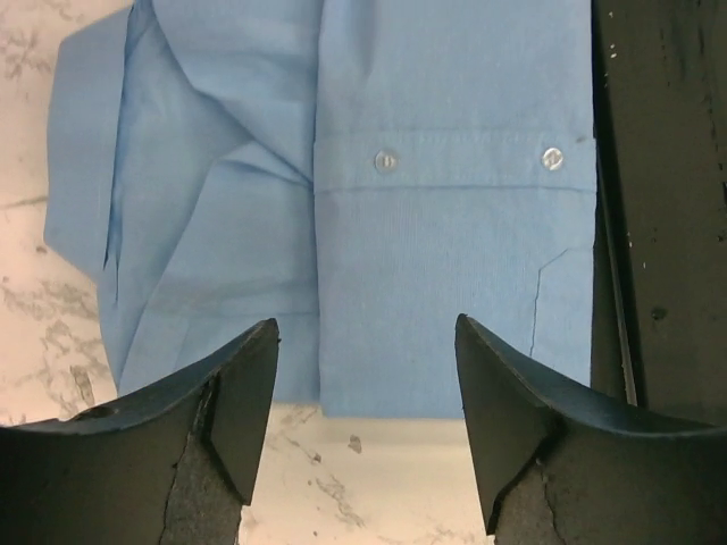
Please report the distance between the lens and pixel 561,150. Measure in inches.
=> 9.1 inches.
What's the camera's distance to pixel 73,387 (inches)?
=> 10.5 inches.
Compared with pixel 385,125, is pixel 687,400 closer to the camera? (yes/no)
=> No.
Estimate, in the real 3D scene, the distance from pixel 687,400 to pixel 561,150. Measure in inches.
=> 6.8 inches.
